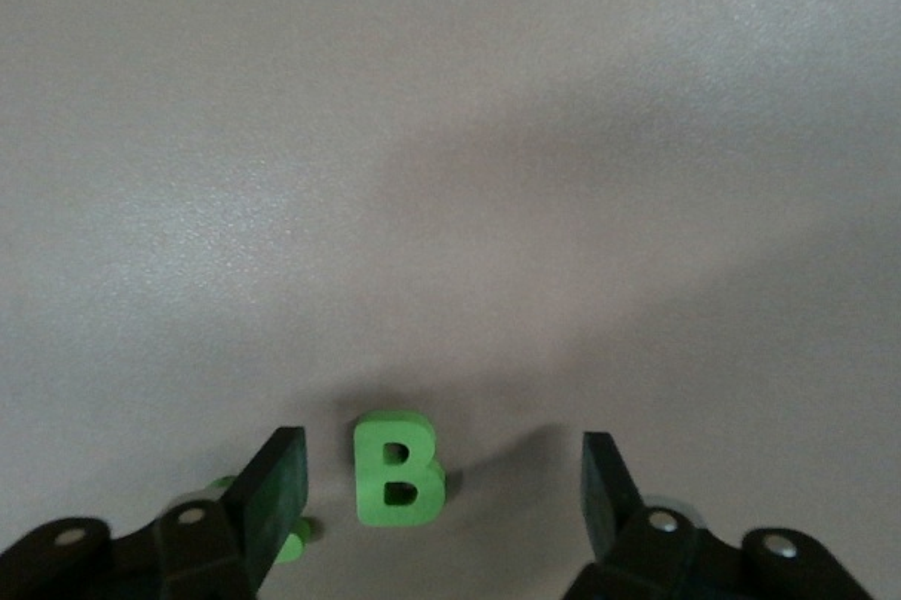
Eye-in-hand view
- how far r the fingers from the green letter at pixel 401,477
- 1.2 cm.
